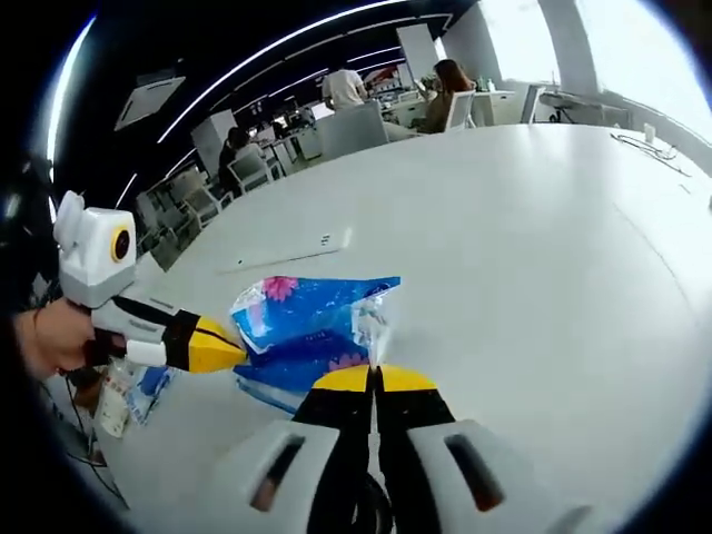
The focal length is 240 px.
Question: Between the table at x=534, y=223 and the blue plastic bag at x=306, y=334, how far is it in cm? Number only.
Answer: 29.1

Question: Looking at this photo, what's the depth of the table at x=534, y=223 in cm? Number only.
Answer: 24.5

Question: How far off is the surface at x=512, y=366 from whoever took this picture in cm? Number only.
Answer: 14.0

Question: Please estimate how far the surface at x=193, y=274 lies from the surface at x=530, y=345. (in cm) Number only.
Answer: 67.3

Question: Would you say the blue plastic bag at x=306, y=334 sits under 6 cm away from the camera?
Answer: No.

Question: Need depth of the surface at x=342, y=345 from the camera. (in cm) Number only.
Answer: 12.4

